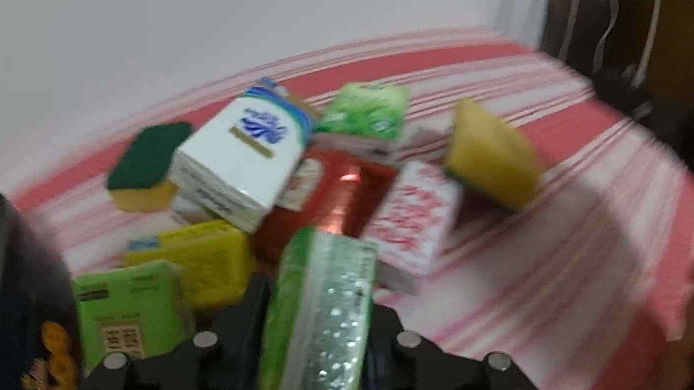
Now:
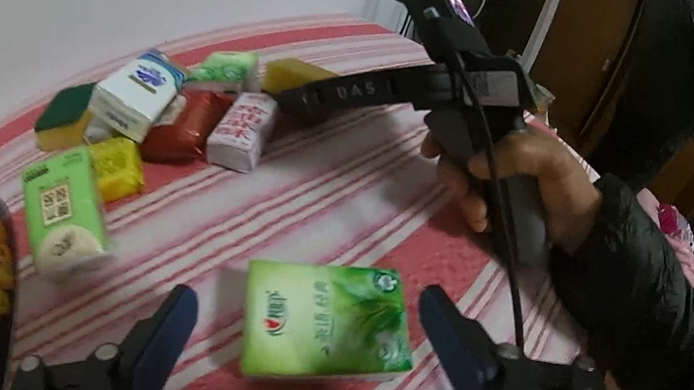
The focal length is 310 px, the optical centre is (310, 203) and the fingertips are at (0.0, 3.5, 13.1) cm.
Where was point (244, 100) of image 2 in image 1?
[411, 177]
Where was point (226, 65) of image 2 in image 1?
[371, 109]
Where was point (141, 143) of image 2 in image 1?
[253, 234]
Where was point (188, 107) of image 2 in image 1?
[324, 185]
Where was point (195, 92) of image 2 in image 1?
[331, 153]
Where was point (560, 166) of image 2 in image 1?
out of view
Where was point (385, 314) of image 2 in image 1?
out of view
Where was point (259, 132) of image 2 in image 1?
[437, 239]
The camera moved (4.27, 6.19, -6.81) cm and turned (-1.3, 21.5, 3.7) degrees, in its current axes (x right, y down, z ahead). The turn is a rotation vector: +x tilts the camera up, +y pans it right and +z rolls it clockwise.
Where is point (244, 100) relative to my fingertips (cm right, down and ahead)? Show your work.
In image 1: (411, 177)
Lens distortion: too large to triangulate
Depth by eye ≈ 23.6 cm
Right of the camera ≈ -5.3 cm
Down from the camera ≈ -8.3 cm
Offset = (right, down, depth) − fingertips = (-5.3, -8.3, 23.6) − (0.0, 3.5, 13.1) = (-5.3, -11.8, 10.5) cm
Would the fingertips close on that exact spot? no
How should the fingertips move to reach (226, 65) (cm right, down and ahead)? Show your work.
In image 1: (371, 109)
Lens distortion: too large to triangulate
Depth by eye ≈ 26.8 cm
Right of the camera ≈ -8.0 cm
Down from the camera ≈ -13.3 cm
Offset = (right, down, depth) − fingertips = (-8.0, -13.3, 26.8) − (0.0, 3.5, 13.1) = (-8.0, -16.8, 13.7) cm
Would the fingertips close on that exact spot? no
